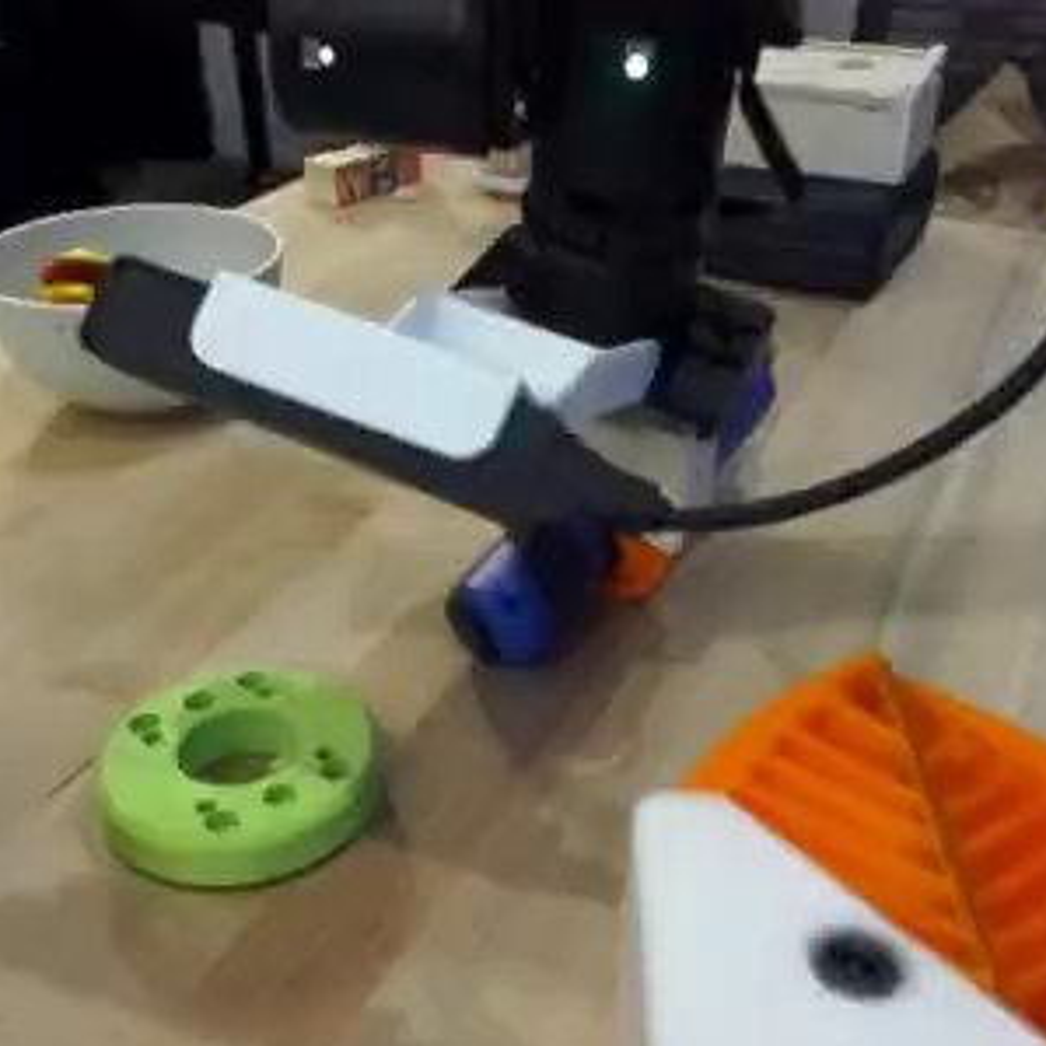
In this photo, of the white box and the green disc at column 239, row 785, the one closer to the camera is the green disc.
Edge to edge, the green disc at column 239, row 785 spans 8.2 cm.
